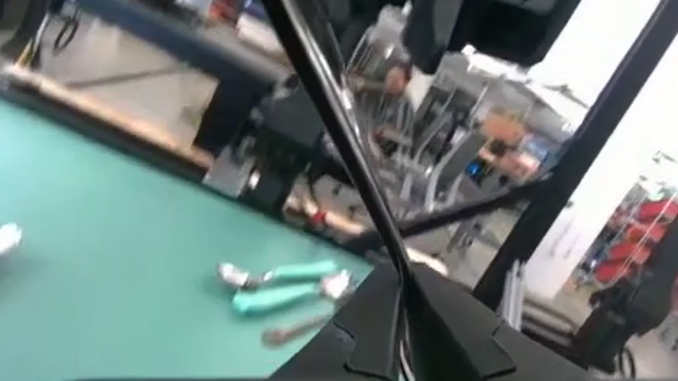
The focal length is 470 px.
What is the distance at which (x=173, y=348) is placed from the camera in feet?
1.10

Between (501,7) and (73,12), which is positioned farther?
(73,12)

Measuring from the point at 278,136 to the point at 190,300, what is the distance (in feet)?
0.85

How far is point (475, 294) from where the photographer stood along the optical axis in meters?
0.70

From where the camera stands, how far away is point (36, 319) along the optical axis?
302 millimetres

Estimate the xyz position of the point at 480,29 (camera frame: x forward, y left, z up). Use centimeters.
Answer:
(21.6, -6.6, 7.5)

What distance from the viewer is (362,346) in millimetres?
66

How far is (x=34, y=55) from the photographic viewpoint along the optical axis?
3.289 feet

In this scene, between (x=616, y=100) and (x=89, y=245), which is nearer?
(x=89, y=245)

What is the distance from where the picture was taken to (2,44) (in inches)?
134.60

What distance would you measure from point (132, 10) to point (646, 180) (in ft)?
13.00

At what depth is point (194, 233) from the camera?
0.50 metres

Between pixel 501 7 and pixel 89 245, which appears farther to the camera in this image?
pixel 89 245

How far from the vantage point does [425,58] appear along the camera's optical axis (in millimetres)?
150

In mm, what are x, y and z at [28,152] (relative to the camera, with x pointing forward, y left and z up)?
(484, 313, 38)

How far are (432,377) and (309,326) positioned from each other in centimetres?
38.3

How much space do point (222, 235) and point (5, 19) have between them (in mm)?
3953

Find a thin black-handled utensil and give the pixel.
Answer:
[328,123]
